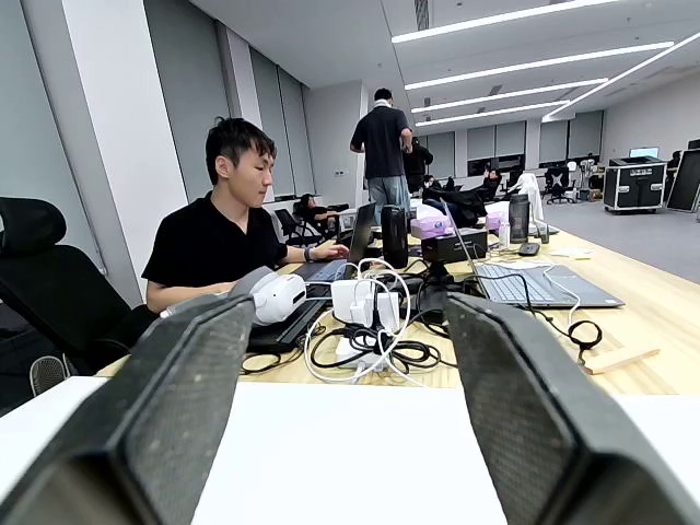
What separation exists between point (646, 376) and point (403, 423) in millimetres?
341

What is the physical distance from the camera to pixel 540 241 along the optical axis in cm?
130.8

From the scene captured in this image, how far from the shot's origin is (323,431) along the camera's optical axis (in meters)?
0.392

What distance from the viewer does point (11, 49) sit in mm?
1203

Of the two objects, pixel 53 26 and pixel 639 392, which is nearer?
pixel 639 392

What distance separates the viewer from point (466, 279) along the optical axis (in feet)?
2.937

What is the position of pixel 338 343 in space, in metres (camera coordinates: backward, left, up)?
(-0.618, 0.021, -0.116)

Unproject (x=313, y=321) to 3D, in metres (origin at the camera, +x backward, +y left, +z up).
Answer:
(-0.707, 0.078, -0.084)

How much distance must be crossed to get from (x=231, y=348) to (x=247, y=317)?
1.4 centimetres

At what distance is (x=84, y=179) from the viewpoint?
1.400 meters

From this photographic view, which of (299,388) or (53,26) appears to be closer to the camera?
(299,388)

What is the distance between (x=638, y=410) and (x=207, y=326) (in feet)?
1.576

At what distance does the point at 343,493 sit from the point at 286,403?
167 millimetres

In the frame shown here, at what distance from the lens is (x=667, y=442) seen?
0.323 m

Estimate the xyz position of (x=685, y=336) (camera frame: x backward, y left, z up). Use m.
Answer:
(-0.528, -0.541, -0.088)

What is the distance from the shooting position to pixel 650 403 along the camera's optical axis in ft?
1.243

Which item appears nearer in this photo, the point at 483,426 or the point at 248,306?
the point at 483,426

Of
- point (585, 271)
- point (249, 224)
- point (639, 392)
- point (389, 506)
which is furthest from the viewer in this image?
point (249, 224)

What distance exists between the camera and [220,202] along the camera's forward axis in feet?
3.275

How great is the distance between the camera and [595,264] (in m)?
0.950

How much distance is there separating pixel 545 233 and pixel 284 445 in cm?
134.0

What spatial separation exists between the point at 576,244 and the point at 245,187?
1.175m

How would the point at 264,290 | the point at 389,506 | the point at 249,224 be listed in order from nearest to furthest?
the point at 389,506 < the point at 264,290 < the point at 249,224
